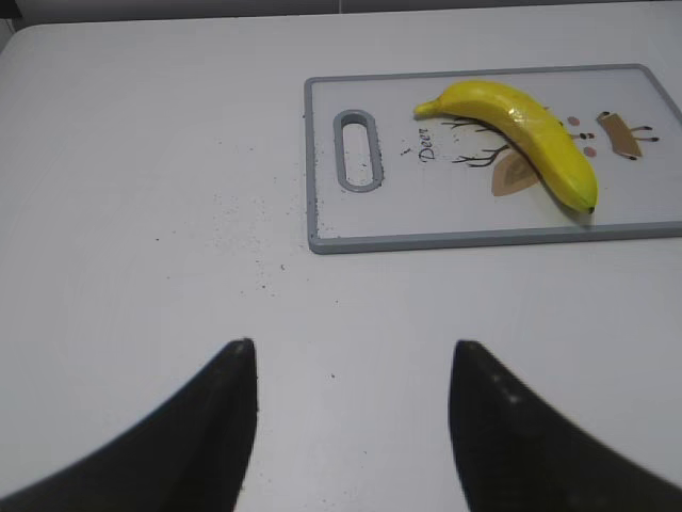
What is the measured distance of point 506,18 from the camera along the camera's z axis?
62.3 cm

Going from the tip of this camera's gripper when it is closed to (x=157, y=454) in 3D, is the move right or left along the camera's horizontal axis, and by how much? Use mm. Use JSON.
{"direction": "left", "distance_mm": 28}

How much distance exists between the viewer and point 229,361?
0.104m

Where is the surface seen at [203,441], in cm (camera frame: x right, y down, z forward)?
(-2.2, 3.1, 8.1)

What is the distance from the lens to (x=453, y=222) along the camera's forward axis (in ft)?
1.390

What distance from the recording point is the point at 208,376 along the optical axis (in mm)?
97

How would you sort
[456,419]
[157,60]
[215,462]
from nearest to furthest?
[215,462] < [456,419] < [157,60]

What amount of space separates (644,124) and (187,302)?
0.437m

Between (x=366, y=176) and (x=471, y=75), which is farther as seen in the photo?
(x=471, y=75)

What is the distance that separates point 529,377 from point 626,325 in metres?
0.083

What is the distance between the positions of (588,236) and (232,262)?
28.1 centimetres

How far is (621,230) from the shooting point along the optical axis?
411 millimetres

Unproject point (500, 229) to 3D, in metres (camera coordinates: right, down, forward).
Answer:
(0.124, -0.009, 0.417)

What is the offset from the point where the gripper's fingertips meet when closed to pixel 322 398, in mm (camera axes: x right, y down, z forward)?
(-16, 70, 221)

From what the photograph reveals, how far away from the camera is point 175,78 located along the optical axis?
0.575m

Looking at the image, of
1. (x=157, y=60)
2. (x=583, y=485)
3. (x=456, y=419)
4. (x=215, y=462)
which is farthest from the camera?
(x=157, y=60)

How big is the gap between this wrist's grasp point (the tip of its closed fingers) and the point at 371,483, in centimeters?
21.8

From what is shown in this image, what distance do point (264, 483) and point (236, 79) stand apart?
41.6cm

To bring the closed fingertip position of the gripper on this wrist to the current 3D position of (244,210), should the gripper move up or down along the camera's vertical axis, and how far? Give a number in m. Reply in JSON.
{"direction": "up", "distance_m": 0.059}

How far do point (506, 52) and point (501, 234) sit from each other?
26.6cm

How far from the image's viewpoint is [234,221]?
0.441 m

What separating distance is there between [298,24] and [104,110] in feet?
0.816

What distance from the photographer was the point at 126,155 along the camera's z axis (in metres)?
0.498

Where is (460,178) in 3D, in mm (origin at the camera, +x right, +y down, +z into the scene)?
(102, -54, 454)

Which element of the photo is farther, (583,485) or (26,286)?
(26,286)

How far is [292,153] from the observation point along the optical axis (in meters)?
0.491

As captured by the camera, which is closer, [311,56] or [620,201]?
[620,201]
